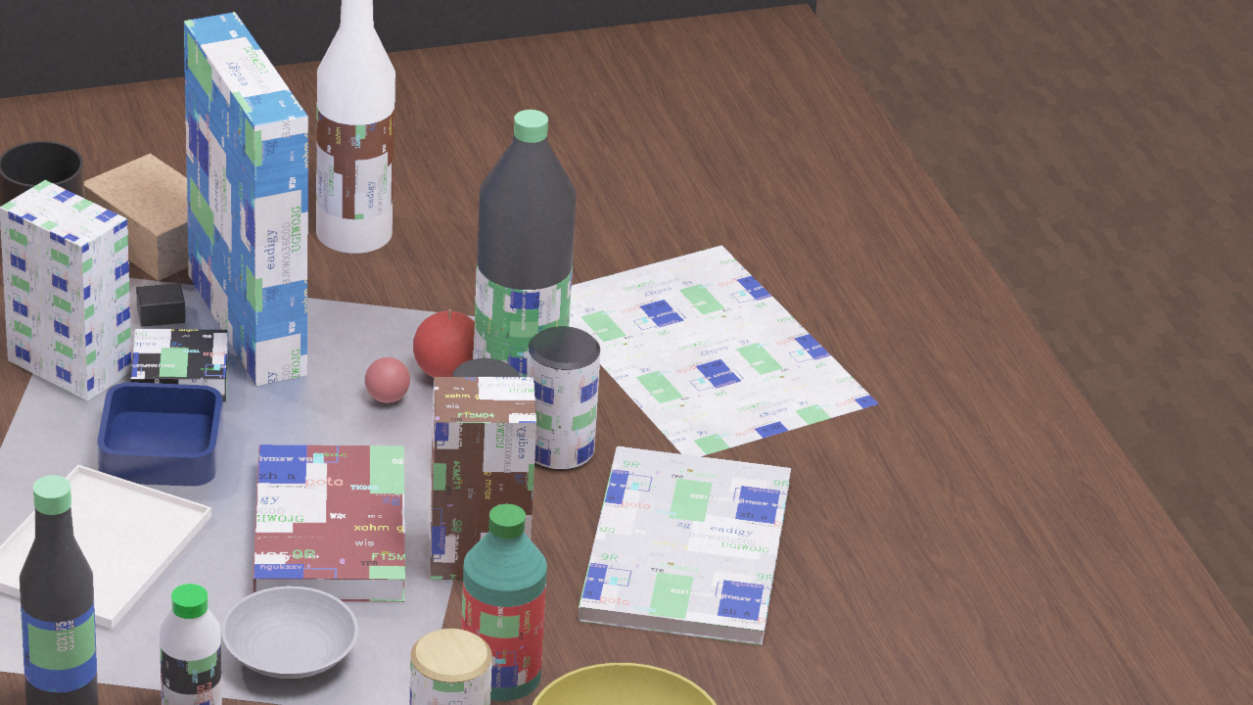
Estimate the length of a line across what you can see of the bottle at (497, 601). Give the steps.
Real size ≈ 6.9 cm
Opposite edges: (462, 600), (545, 604)
Size in the image = √((545 − 462)² + (604 − 600)²) = 83 px
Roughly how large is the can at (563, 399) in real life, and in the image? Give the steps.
Real size ≈ 13.4 cm
Opposite edges: (563, 326), (563, 470)
Size in the image = 470 − 326 = 144 px
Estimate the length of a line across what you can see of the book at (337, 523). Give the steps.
Real size ≈ 13.1 cm
Opposite edges: (255, 522), (403, 524)
Size in the image = √((403 − 255)² + (524 − 522)²) = 148 px
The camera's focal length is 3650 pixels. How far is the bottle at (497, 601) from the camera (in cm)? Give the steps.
Depth = focal length × real size ÷ size in the image = 3650 × 6.9 ÷ 83 = 303.4 cm
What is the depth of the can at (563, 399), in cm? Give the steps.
Depth = focal length × real size ÷ size in the image = 3650 × 13.4 ÷ 144 = 339.7 cm
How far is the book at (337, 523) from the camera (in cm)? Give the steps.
Depth = focal length × real size ÷ size in the image = 3650 × 13.1 ÷ 148 = 323.1 cm
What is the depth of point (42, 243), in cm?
333.9
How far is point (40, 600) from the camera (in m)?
2.958
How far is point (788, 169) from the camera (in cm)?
380.3
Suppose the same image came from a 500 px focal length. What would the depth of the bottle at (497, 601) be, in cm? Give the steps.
Depth = focal length × real size ÷ size in the image = 500 × 6.9 ÷ 83 = 41.6 cm
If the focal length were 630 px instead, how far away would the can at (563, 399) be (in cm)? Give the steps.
Depth = focal length × real size ÷ size in the image = 630 × 13.4 ÷ 144 = 58.6 cm
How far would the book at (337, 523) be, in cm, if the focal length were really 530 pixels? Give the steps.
Depth = focal length × real size ÷ size in the image = 530 × 13.1 ÷ 148 = 46.9 cm
